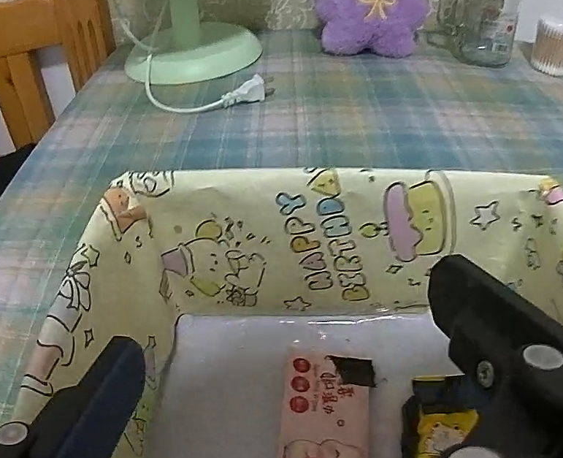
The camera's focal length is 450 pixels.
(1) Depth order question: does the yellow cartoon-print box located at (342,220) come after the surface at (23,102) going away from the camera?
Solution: no
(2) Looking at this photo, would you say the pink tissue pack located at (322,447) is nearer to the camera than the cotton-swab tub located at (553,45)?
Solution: yes
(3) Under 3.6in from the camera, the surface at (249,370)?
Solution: no
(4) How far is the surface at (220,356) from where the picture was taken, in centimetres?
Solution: 21.8cm
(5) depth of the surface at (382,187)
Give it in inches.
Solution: 7.0in
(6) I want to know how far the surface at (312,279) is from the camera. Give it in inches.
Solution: 8.1in
